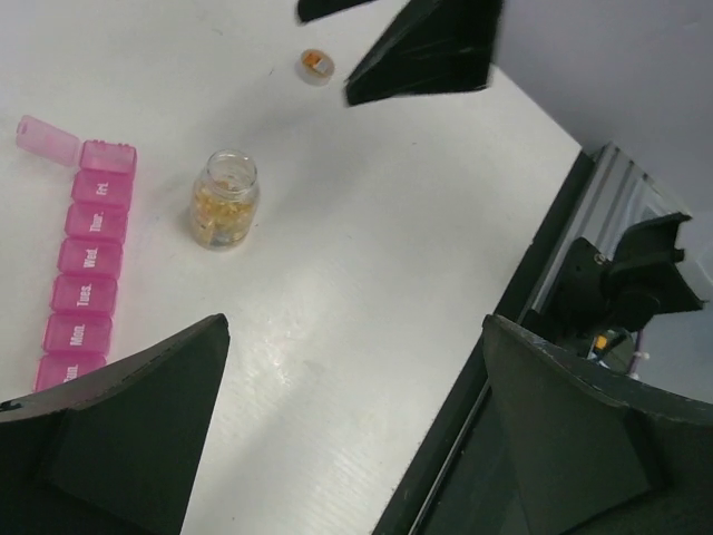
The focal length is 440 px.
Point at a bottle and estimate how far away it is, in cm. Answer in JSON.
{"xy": [226, 192], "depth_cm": 30.4}
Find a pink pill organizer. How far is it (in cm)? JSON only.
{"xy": [78, 333], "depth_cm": 29.6}
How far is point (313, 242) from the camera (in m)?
0.412
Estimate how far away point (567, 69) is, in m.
0.616
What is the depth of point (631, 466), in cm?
6.7
